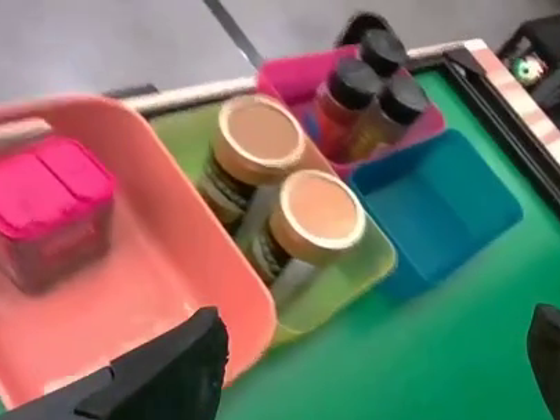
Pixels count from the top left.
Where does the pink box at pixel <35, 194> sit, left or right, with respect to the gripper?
Left
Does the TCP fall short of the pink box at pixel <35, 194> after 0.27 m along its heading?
No
